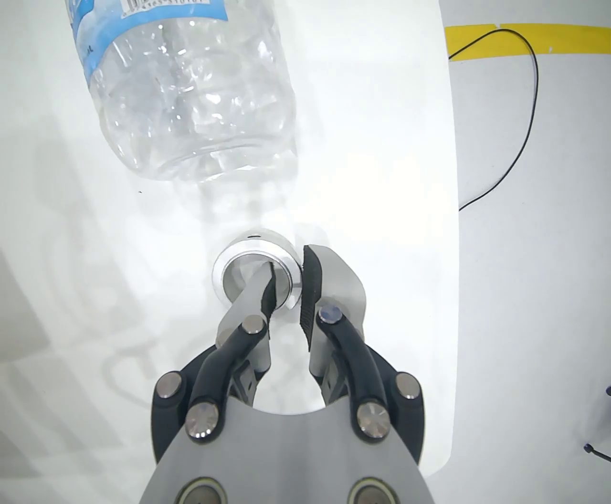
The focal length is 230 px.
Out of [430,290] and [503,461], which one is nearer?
[430,290]

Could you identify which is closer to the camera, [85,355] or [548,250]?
[85,355]

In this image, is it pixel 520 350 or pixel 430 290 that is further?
pixel 520 350

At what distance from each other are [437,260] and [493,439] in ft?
4.492

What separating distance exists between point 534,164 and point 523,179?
63mm

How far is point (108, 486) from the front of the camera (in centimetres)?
19.4

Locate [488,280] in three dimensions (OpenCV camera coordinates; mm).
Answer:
(655, 70, 783)

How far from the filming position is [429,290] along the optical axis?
154 millimetres

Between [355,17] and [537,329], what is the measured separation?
1.221m

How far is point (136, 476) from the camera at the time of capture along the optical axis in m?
0.191

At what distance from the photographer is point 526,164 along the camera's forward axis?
0.689 metres

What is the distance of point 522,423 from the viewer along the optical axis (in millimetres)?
963

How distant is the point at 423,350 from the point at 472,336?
35.05 inches

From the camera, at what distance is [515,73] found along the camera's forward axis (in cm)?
61.1

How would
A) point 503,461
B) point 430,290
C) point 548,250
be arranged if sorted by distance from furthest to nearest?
1. point 503,461
2. point 548,250
3. point 430,290

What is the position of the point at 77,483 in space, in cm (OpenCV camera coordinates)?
(-20.7, 20.4, 19.1)

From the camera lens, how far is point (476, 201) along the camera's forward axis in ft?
2.328

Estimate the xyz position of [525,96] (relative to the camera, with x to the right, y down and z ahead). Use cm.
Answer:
(70.0, -51.4, 63.1)

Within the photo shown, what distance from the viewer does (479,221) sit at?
0.727 meters

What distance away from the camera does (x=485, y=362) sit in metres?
0.865

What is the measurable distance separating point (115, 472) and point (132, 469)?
0.017m

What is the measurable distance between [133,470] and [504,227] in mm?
1036

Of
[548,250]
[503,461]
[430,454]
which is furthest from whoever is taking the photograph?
[503,461]
